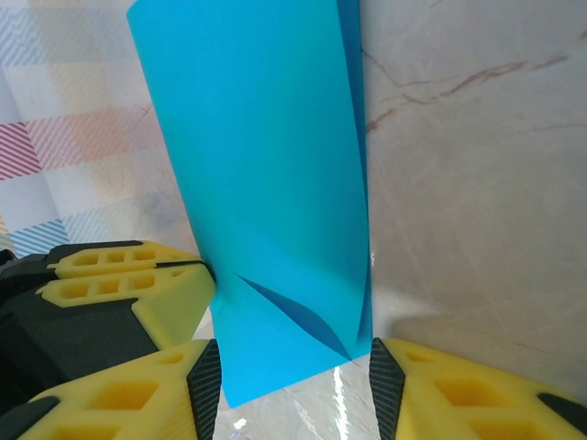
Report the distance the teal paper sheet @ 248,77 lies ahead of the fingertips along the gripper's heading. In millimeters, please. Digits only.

34

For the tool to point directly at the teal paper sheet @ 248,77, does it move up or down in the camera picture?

up

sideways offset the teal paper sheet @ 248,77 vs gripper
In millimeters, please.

left: 13

